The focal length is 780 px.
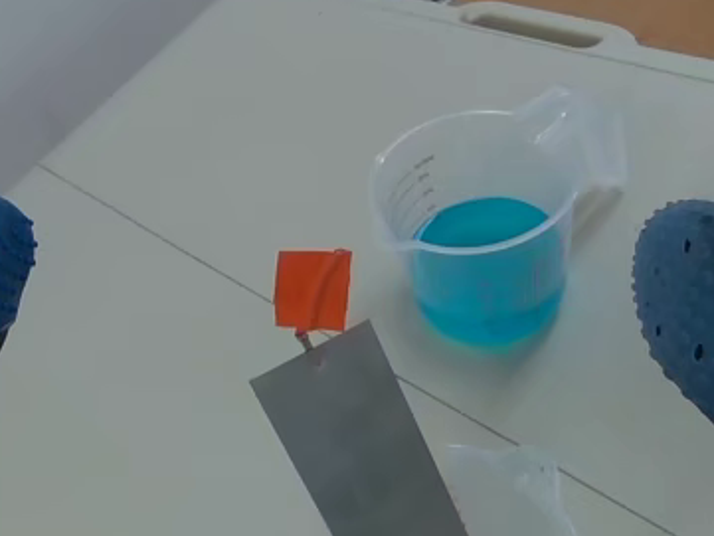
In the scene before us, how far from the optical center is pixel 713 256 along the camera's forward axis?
9.7cm

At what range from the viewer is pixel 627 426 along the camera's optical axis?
363 mm

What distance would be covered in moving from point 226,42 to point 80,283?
245 mm

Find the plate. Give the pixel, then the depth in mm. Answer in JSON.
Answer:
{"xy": [386, 487], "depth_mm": 280}

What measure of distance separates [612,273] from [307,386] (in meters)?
0.212

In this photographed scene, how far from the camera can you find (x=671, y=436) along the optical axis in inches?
14.00

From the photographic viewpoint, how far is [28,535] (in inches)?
15.49

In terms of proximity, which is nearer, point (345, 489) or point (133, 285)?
point (345, 489)

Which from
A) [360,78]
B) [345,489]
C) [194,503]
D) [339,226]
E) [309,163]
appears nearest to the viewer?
[345,489]

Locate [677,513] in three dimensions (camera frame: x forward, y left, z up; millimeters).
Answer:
(338, -128, -98)

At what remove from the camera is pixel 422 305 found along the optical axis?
0.395 metres

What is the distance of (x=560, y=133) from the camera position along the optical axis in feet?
1.258

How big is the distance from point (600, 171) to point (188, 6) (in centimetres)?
54.4

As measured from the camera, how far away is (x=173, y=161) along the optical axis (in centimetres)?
54.5

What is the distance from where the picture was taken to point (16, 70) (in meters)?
0.680

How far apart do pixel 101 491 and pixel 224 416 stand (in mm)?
74

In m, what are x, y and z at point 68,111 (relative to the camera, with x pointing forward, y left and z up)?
(0.741, 0.288, 0.156)

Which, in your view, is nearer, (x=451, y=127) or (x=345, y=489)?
(x=345, y=489)
